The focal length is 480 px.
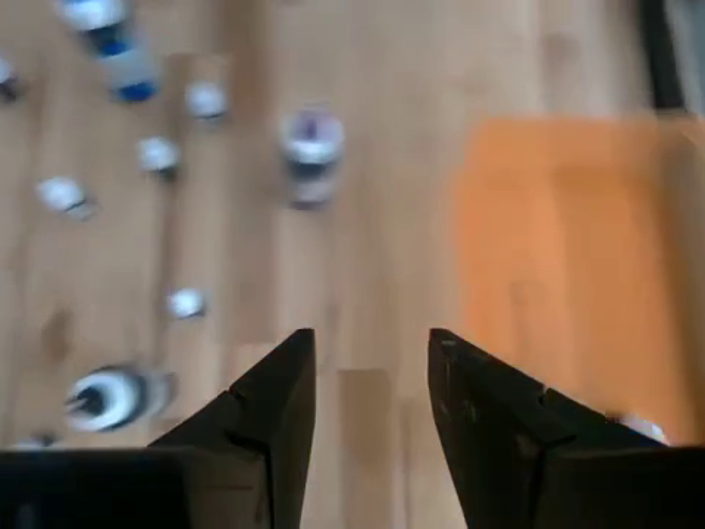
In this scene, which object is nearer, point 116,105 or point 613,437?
point 613,437

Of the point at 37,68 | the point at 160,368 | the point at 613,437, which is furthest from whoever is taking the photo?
the point at 37,68

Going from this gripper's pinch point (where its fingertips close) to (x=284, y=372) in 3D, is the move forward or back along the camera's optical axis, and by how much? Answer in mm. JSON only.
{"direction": "back", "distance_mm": 29}

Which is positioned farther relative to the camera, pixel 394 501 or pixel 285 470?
pixel 394 501

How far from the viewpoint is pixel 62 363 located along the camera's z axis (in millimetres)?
315

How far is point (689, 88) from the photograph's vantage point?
0.410m

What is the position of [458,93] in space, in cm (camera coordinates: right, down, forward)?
(8.7, -14.1, 39.5)

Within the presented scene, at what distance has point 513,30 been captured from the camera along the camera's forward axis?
0.413 m

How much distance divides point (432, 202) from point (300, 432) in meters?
0.311

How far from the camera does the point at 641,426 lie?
1.174 ft

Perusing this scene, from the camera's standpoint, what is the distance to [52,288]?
1.062ft

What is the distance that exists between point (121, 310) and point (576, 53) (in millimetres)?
425

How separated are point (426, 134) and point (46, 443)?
35.4 centimetres

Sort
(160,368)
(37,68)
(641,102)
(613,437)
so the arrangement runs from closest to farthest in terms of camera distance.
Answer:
(613,437)
(160,368)
(37,68)
(641,102)

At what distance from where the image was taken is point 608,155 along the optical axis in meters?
0.391

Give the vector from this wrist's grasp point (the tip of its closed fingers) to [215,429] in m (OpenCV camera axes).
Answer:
(-0.023, 0.003, -0.048)

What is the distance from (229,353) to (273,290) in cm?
5.5

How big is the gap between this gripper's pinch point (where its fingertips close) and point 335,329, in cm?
23.9

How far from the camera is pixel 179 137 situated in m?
0.356

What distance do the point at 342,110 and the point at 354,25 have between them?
3.08 inches

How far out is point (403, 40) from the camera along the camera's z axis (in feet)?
1.303

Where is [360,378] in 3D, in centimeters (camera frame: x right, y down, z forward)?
(0.5, 8.2, 34.2)

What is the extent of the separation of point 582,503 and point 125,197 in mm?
357

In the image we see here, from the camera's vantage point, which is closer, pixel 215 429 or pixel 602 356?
pixel 215 429

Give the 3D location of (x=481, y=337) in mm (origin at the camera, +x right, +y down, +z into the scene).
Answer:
(95, 54, 359)

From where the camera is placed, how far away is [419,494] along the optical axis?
13.08 inches

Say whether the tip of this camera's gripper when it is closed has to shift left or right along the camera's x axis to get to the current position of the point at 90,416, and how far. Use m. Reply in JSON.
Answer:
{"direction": "left", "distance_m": 0.132}
